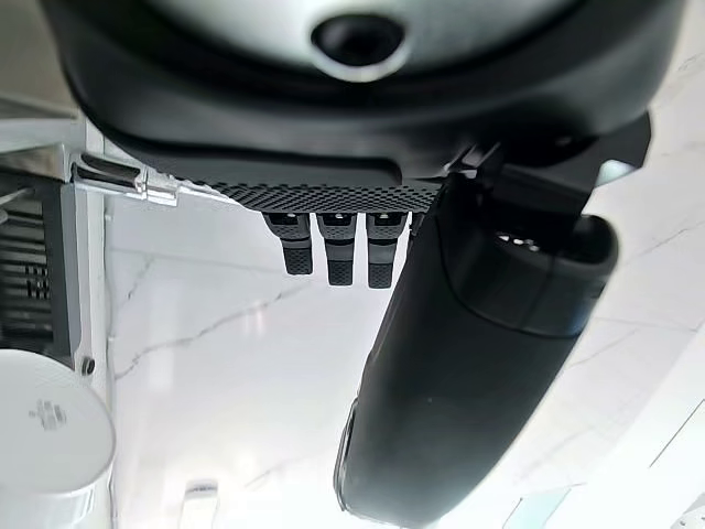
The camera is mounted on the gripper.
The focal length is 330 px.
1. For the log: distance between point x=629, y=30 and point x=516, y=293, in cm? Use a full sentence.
Measured in 3D, the distance from point x=629, y=30 to point x=516, y=293 is 3.8 cm.
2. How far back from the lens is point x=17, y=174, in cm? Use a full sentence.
Along the camera's viewing axis, point x=17, y=174 is 29.8 cm out.
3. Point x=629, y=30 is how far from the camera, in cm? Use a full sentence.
The estimated depth of point x=629, y=30 from the camera is 4.0 cm.
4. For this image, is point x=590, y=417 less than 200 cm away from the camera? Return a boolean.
True
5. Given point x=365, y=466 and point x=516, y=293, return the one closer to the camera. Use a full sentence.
Between point x=365, y=466 and point x=516, y=293, the one closer to the camera is point x=516, y=293.
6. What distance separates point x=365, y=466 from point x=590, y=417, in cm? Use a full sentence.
A straight line from point x=365, y=466 to point x=590, y=417 would be 127.0 cm long.
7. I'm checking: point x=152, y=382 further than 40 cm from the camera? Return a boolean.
True
